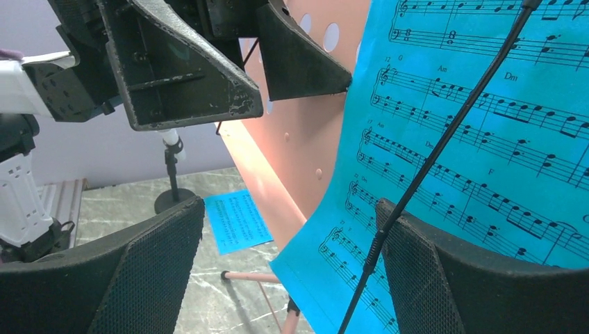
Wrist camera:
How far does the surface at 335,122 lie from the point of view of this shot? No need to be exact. 22 centimeters.
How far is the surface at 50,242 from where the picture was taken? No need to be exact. 58 centimeters.
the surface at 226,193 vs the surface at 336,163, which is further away The surface at 226,193.
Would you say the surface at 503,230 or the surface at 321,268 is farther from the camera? The surface at 321,268.
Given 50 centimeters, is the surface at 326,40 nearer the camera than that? Yes.
